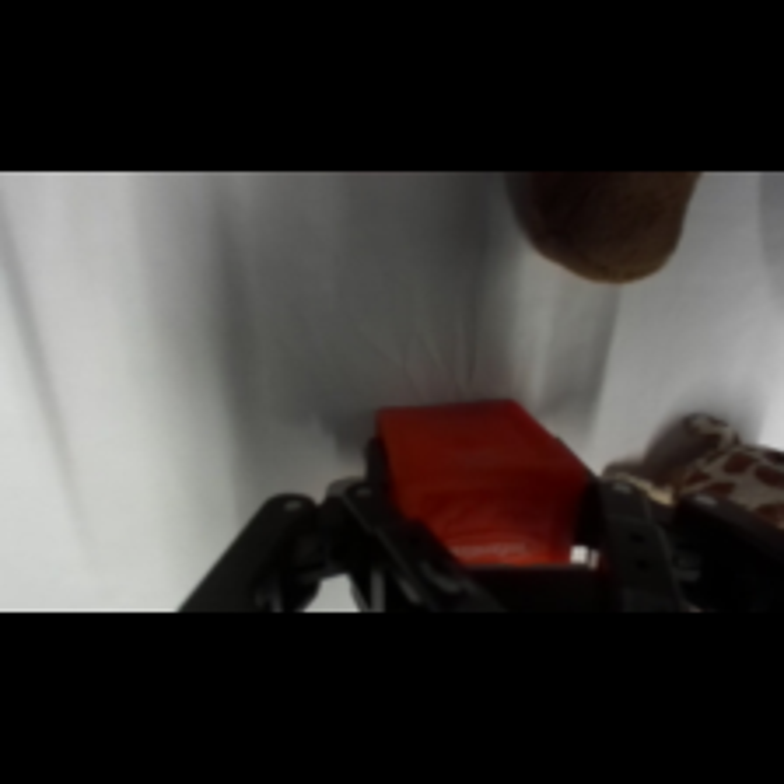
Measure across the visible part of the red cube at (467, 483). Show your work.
Actual size: about 5.4 cm
Edges: (390, 483), (586, 483)
Size in the image = 586 - 390 = 196 px
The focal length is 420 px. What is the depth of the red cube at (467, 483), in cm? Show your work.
Distance from the camera = focal length * actual size / size in the image = 420 * 5.4 / 196 = 11.6 cm
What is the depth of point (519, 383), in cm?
16.1
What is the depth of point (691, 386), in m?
0.169
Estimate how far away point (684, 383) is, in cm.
16.8
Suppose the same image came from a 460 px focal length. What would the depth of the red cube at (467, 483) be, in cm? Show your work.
Distance from the camera = focal length * actual size / size in the image = 460 * 5.4 / 196 = 12.7 cm
